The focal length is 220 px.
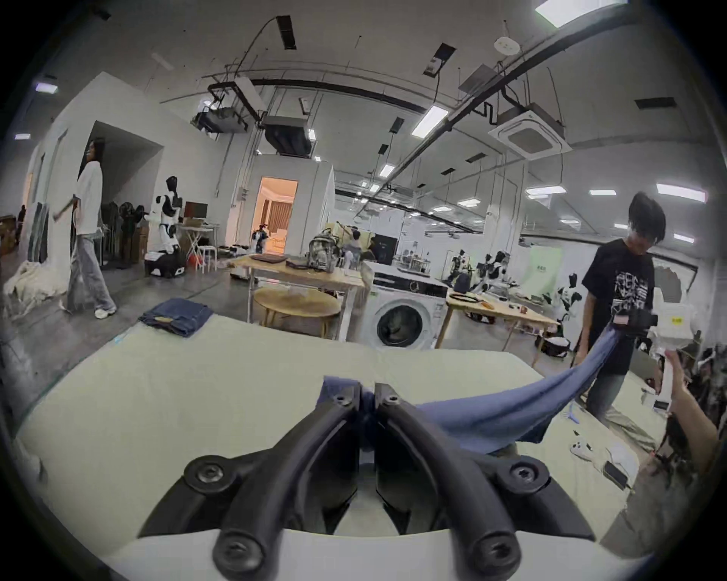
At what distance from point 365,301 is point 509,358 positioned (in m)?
1.024

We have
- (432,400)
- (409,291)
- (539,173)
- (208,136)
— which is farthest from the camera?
(539,173)

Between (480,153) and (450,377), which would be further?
(480,153)

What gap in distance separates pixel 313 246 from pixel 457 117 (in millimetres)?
3665

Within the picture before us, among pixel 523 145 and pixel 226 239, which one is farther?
pixel 226 239

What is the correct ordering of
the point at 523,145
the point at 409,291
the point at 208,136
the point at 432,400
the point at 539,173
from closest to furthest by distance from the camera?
the point at 432,400 → the point at 409,291 → the point at 523,145 → the point at 208,136 → the point at 539,173

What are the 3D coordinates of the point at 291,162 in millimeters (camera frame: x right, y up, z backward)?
(-2089, 3716, -5289)

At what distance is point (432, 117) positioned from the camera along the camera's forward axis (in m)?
2.755

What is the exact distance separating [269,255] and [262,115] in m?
5.068

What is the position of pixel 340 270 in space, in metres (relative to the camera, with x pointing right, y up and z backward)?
(-0.193, 0.171, -1.778)

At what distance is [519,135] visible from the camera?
2127 mm

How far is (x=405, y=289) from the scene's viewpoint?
4.795 feet

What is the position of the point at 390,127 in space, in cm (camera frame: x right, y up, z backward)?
(91.6, 563.1, -598.5)

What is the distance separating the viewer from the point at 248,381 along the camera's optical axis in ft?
1.770

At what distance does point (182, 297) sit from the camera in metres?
2.079

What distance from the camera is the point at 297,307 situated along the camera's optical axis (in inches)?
63.52

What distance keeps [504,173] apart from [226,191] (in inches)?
328.08

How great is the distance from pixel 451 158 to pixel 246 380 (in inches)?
368.96

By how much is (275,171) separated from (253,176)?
692mm

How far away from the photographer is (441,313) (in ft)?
5.115

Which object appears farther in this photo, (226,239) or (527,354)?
(226,239)

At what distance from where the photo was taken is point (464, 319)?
429.5 cm

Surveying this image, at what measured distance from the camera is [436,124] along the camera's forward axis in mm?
2926
